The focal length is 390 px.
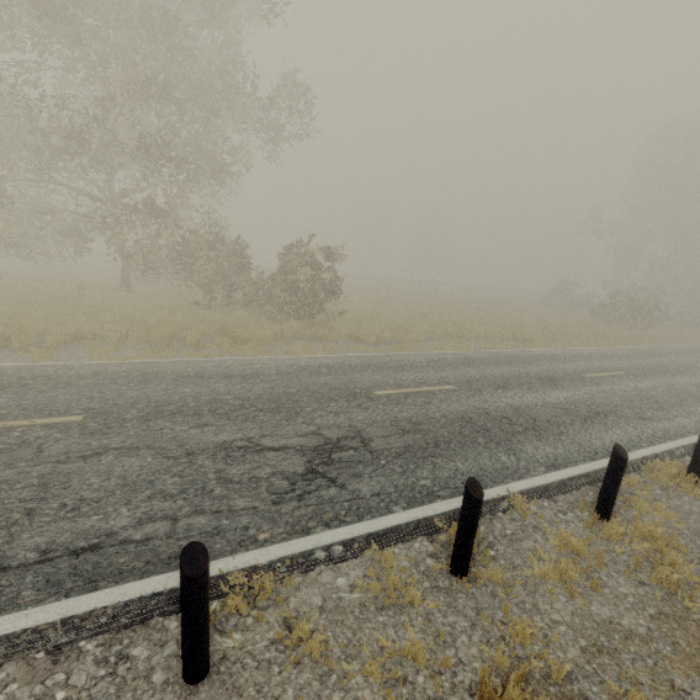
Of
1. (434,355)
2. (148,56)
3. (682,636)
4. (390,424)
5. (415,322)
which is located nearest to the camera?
(682,636)

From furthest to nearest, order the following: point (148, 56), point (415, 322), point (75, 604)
1. point (415, 322)
2. point (148, 56)
3. point (75, 604)

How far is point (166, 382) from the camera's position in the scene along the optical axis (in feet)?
26.3

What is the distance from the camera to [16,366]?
842 centimetres

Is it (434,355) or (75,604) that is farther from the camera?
(434,355)

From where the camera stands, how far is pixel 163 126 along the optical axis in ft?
53.9

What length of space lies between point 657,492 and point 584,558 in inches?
105

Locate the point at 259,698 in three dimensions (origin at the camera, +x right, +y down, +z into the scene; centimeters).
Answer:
(-64, 248, 273)

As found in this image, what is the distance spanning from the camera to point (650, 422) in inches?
334

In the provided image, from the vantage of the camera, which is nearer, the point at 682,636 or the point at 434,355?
the point at 682,636

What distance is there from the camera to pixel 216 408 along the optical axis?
692 cm

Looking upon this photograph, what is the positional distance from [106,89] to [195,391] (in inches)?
530

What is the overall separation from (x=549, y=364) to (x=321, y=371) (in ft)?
26.4

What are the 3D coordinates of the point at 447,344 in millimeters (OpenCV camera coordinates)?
(4005, -196, 15888)

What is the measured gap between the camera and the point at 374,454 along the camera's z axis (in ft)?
19.4

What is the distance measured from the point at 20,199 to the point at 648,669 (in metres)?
22.3

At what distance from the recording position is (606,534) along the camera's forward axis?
4733 mm

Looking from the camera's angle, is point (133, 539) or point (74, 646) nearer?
point (74, 646)

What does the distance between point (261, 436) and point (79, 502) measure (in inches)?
93.7

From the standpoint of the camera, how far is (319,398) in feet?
25.7

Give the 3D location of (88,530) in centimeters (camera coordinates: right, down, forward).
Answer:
(-258, 179, 392)

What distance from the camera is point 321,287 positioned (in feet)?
52.1
